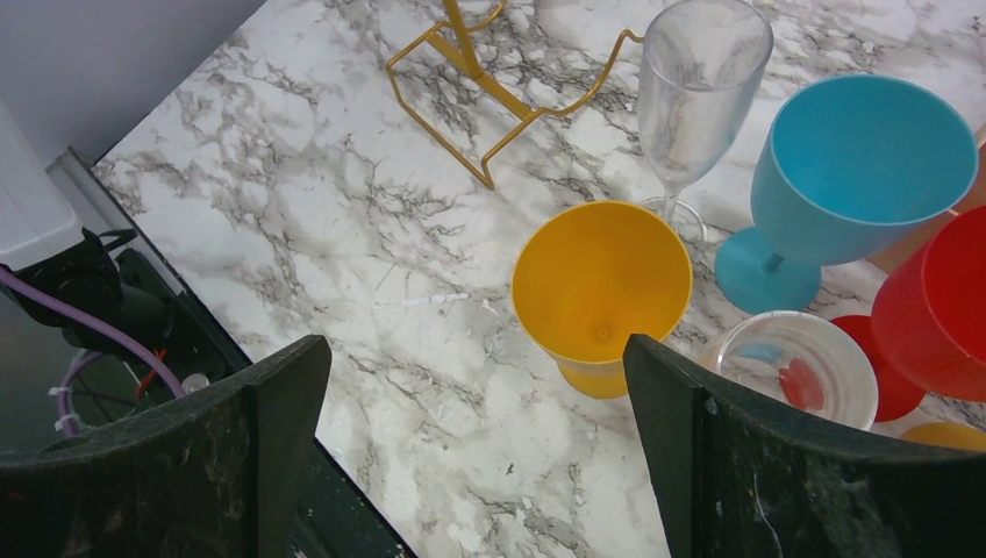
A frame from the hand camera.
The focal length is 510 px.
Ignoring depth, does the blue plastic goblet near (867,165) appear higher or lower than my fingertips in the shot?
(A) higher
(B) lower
A
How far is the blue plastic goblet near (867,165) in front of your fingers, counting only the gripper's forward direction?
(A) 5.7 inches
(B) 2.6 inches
A
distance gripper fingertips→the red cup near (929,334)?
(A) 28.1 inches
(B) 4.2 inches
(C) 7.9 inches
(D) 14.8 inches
C
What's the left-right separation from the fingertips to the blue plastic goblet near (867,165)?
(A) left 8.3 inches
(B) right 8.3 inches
B
